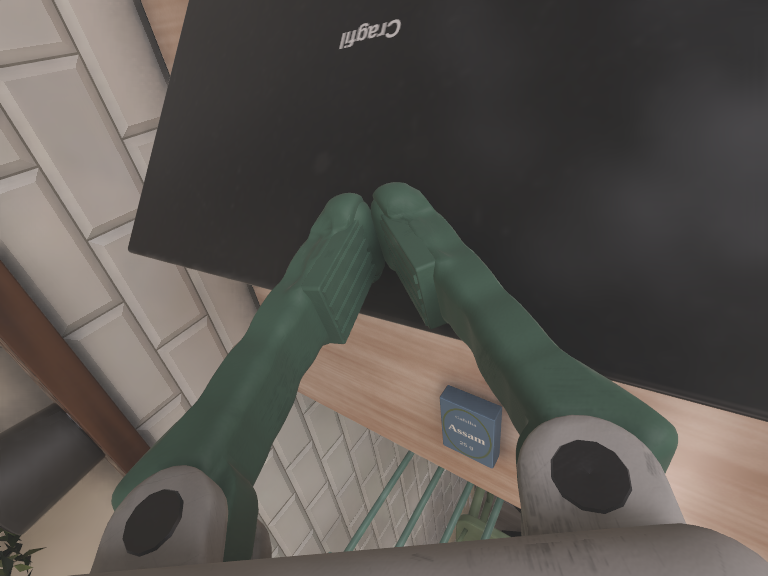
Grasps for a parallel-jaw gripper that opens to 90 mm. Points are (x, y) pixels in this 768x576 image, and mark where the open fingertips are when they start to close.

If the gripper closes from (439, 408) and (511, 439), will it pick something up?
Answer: Yes

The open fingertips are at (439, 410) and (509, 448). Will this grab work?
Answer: Yes

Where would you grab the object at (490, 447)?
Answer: [[436, 407], [513, 447]]

